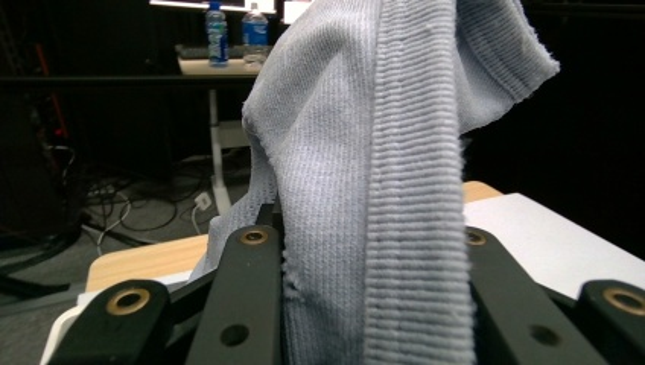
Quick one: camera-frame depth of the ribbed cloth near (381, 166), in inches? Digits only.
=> 2.8
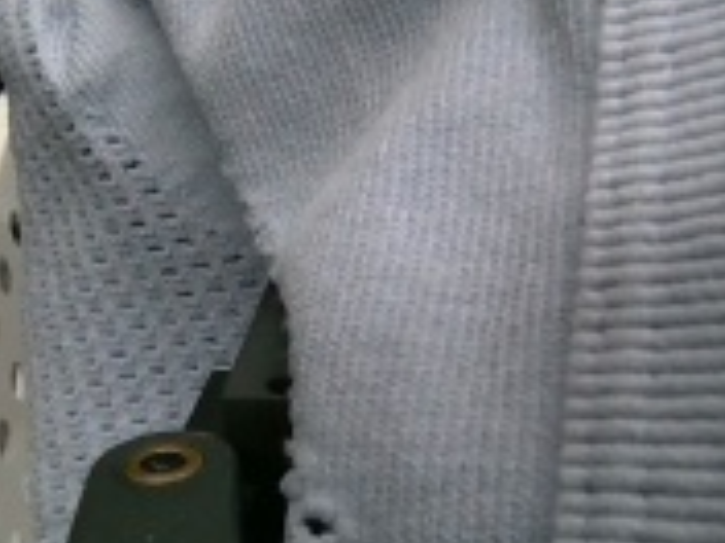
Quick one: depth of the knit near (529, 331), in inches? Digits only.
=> 2.8
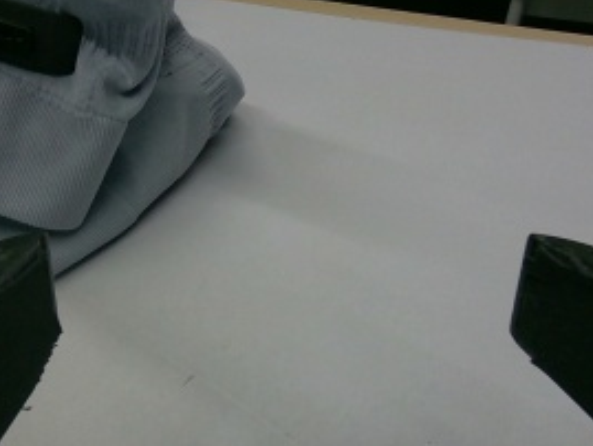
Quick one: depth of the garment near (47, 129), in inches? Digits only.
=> 7.9
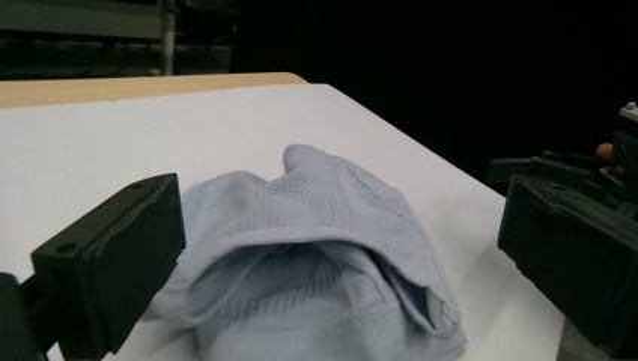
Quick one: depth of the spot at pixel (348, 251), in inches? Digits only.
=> 7.1
